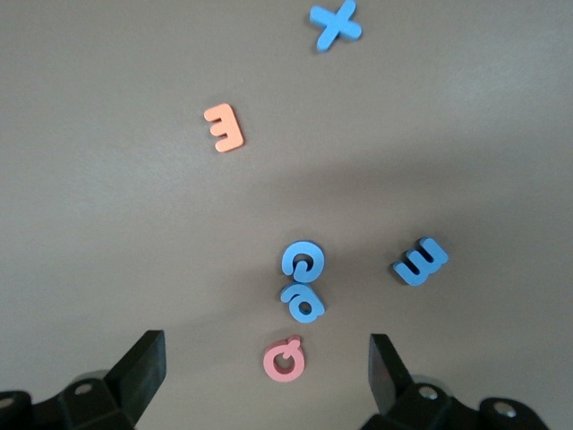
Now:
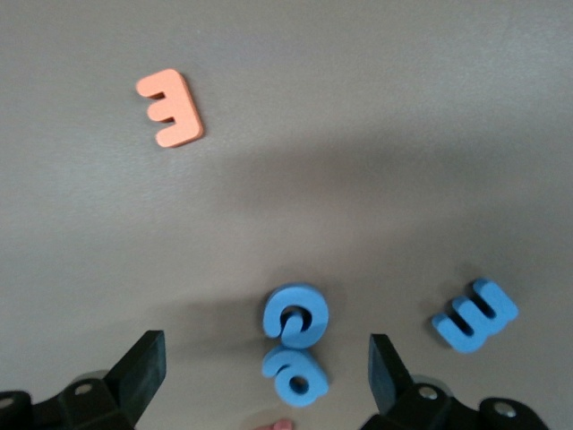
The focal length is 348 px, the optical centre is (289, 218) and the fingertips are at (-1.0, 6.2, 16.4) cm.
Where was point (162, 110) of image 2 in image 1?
[219, 129]
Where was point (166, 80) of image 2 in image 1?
[222, 110]
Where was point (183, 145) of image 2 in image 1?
[231, 151]
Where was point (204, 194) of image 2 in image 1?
[243, 182]
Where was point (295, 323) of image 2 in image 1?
[302, 266]
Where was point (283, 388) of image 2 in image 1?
[294, 310]
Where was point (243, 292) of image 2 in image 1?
[268, 246]
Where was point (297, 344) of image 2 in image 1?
[304, 280]
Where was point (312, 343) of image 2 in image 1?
[313, 279]
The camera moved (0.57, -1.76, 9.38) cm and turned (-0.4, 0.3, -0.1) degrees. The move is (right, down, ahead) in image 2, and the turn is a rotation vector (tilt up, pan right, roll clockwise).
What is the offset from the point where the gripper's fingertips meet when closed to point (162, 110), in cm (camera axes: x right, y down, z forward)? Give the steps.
Match in image 1: (219, 129)
Lens distortion: small
With the camera's turn undone = (219, 129) rotated by (0.4, -0.3, 0.1) degrees = (217, 126)
Parallax in x = 217 - 162 = 55 px
Pixels from centre = 217 - 289 = -72 px
Depth = (focal length · move right - pixels from centre · move ahead) / parallax = (348 · 0.57 - (-72) · 9.38) / 55 = (198.36 - (-675.36)) / 55 = 873.72 / 55 = 15.9 cm
Right of the camera = (x - centre x) · depth / focal length = (162 - 289) · 15.9 / 348 = -5.8 cm
Down from the camera = (y - centre y) · depth / focal length = (110 - 218) · 15.9 / 348 = -4.9 cm
From the fingertips = (right, down, depth) - fingertips = (-5.8, -4.9, 15.9) - (-1.0, 6.2, 16.4) = (-4.8, -11.1, -0.5) cm
Would the fingertips close on that exact spot? no
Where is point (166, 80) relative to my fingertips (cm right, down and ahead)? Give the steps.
Match in image 1: (222, 110)
Lens distortion: small
With the camera's turn undone = (222, 110) rotated by (0.4, -0.3, 0.1) degrees = (220, 107)
Parallax in x = 220 - 166 = 54 px
Pixels from centre = 220 - 289 = -69 px
Depth = (focal length · move right - pixels from centre · move ahead) / parallax = (348 · 0.57 - (-69) · 9.38) / 54 = (198.36 - (-647.22)) / 54 = 845.58 / 54 = 15.7 cm
Right of the camera = (x - centre x) · depth / focal length = (166 - 289) · 15.7 / 348 = -5.5 cm
Down from the camera = (y - centre y) · depth / focal length = (80 - 218) · 15.7 / 348 = -6.2 cm
From the fingertips = (right, down, depth) - fingertips = (-5.5, -6.2, 15.7) - (-1.0, 6.2, 16.4) = (-4.5, -12.4, -0.7) cm
Would the fingertips close on that exact spot? no
